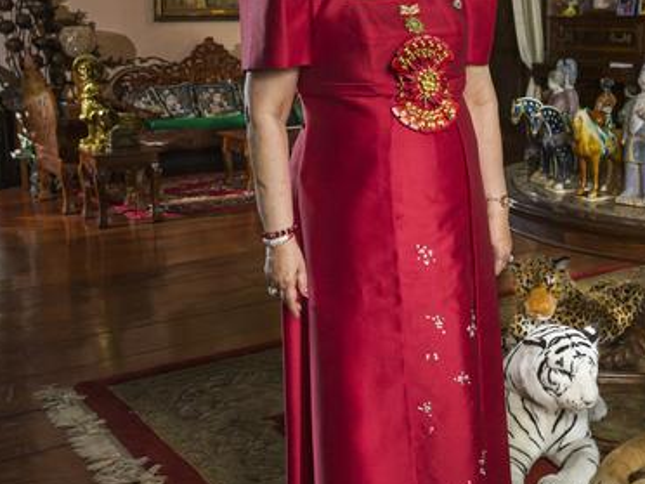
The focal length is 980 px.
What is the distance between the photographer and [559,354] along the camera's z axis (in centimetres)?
262

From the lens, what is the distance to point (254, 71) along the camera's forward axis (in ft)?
6.11

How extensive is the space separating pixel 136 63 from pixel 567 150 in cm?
543

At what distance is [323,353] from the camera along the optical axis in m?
1.95

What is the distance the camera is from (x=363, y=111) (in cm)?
187

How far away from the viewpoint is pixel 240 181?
7545mm

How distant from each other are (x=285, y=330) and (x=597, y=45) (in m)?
7.99

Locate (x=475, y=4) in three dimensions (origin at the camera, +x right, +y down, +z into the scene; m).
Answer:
(0.32, -0.49, 1.99)

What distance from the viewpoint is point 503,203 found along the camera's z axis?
2150mm

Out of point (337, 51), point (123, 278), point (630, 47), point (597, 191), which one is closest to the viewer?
point (337, 51)

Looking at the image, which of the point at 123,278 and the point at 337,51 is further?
the point at 123,278

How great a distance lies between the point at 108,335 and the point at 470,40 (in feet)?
8.23

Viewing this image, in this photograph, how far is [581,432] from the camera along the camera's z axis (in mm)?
2738

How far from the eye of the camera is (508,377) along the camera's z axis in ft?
8.97

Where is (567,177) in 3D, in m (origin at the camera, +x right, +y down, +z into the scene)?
(0.84, -0.22, 3.26)

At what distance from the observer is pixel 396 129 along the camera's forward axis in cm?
187

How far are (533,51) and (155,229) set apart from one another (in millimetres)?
5504

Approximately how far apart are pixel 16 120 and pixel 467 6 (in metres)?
5.93

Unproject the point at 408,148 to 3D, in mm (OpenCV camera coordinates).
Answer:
(166, -181, 1876)

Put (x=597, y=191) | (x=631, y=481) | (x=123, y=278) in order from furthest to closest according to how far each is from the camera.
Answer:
(x=123, y=278), (x=597, y=191), (x=631, y=481)

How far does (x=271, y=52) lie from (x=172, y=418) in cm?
171

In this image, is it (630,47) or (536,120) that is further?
(630,47)

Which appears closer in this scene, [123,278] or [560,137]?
[560,137]
